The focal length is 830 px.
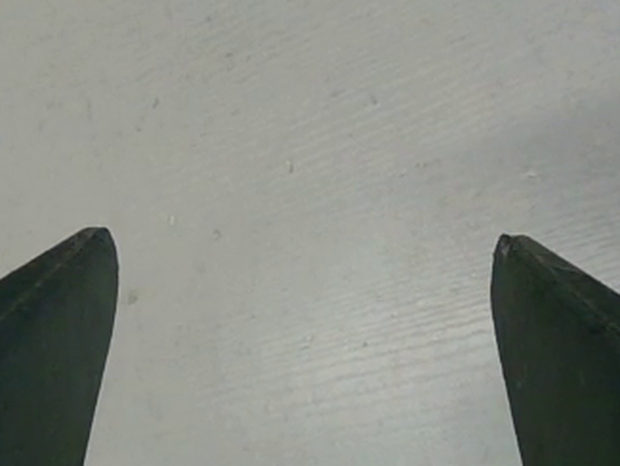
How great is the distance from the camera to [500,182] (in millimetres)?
262

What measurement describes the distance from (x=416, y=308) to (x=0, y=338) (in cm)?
18.6

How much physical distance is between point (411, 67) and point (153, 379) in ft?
0.482

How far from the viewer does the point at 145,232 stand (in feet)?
1.067

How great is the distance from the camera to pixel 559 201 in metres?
0.252

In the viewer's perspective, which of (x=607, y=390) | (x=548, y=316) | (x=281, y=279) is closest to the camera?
(x=607, y=390)

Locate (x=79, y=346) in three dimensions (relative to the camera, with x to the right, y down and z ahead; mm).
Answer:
(-35, 17, 128)

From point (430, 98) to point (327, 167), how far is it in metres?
0.044

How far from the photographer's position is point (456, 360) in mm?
260

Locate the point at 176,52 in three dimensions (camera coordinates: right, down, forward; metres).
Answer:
(-0.054, -0.074, 0.334)

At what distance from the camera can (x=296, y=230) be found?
294 millimetres

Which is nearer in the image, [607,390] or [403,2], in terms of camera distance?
[607,390]

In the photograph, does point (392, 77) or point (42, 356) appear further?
point (392, 77)

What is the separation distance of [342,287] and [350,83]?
0.072 m

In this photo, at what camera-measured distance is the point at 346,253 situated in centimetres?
28.4

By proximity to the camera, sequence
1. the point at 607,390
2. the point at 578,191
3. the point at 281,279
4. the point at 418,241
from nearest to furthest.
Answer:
the point at 607,390
the point at 578,191
the point at 418,241
the point at 281,279

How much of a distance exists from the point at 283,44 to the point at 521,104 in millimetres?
96

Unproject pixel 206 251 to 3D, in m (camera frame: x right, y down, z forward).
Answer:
(-0.038, 0.006, 0.310)

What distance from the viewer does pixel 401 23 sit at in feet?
0.942

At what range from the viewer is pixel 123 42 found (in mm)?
348

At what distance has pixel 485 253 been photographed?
26.1cm

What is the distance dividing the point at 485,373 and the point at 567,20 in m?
0.114
